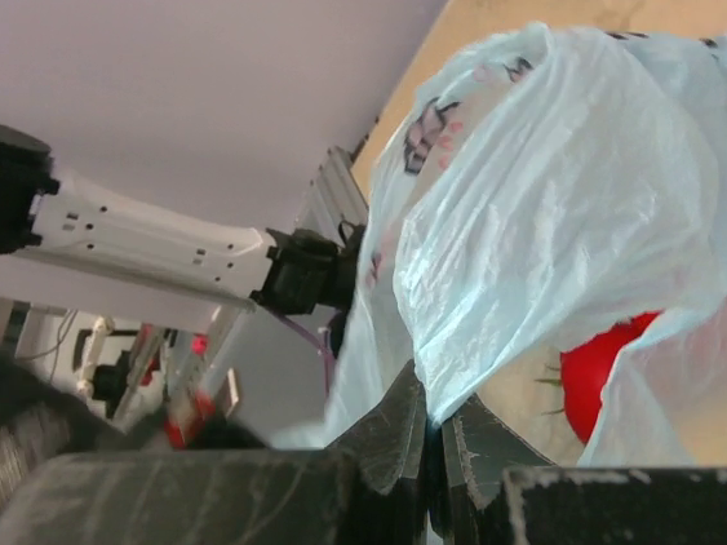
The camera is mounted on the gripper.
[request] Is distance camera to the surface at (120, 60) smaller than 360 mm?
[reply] no
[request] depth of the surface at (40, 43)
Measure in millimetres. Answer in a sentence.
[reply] The camera is separated from the surface at (40, 43) by 701 mm.
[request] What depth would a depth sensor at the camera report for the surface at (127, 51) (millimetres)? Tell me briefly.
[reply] The depth at the surface at (127, 51) is 726 mm.
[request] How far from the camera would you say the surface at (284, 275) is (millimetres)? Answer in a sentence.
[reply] The camera sees the surface at (284, 275) at a depth of 582 mm.
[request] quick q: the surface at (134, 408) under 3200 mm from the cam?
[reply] yes
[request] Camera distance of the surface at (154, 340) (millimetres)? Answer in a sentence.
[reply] The picture puts the surface at (154, 340) at a depth of 1631 mm.
